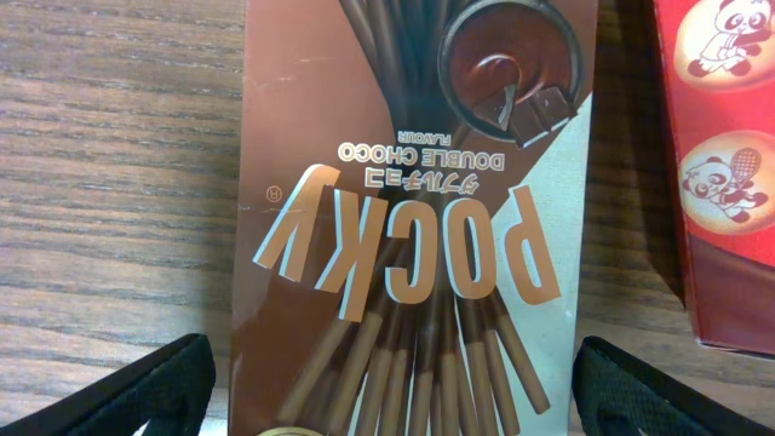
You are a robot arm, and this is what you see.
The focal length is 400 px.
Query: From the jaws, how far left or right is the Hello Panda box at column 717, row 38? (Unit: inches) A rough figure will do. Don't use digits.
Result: three inches right
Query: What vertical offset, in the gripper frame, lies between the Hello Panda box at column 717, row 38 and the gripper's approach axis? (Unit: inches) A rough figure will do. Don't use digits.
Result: three inches up
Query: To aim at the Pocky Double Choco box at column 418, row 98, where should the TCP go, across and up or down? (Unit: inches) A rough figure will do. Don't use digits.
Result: zero inches right, two inches up
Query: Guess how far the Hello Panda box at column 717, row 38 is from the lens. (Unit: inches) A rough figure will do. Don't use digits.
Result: three inches
